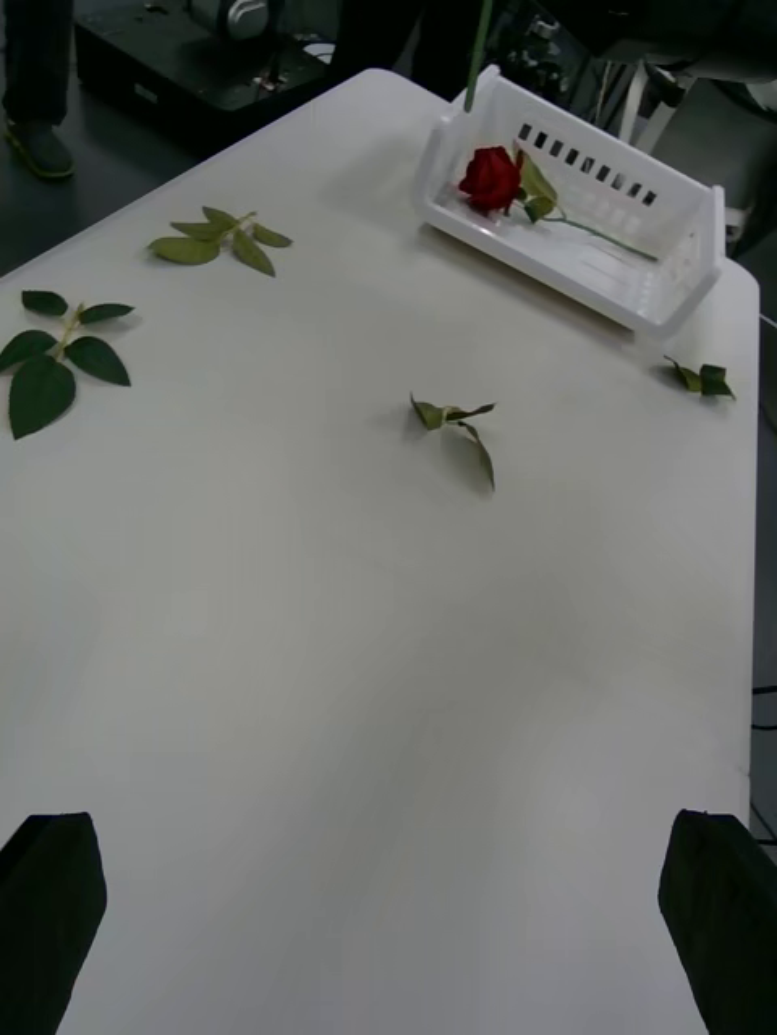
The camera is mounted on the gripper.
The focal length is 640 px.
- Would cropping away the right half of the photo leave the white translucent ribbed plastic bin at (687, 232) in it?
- No
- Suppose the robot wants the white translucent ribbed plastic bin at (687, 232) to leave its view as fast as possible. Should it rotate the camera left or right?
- Left
